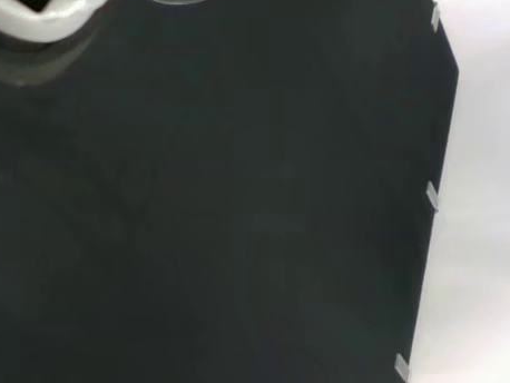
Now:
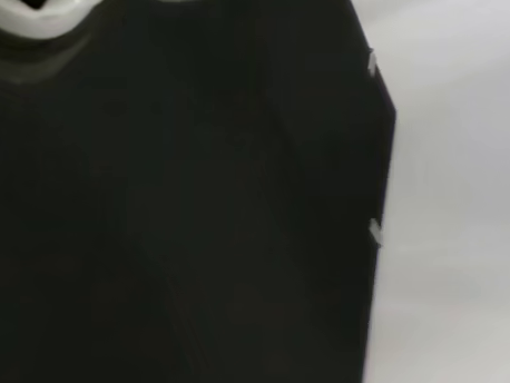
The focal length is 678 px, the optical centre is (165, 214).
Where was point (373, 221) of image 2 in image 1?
[430, 184]
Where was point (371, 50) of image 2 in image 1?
[435, 4]
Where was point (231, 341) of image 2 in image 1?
[279, 304]
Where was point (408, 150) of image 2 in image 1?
[470, 111]
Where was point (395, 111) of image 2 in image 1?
[457, 69]
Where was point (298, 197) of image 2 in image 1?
[354, 158]
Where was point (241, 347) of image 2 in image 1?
[289, 311]
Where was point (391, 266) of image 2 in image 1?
[447, 232]
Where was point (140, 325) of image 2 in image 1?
[188, 286]
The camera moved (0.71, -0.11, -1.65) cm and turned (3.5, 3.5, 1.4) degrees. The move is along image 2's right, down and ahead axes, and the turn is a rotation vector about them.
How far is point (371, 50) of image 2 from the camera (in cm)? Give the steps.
Match in image 1: (435, 4)
Lens distortion: small
Corrected for the turn = (435, 4) rotated by (-3.5, -3.5, -1.4) degrees = (380, 47)
Shift in x = 380 - 371 = 9 px, too small to triangulate
Depth ≈ 101.5 cm
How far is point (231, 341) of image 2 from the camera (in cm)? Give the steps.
Match in image 1: (279, 304)
Lens distortion: small
Corrected for the turn = (279, 304) rotated by (-3.5, -3.5, -1.4) degrees = (240, 343)
Shift in x = 240 - 231 = 9 px, too small to triangulate
Depth ≈ 60.3 cm
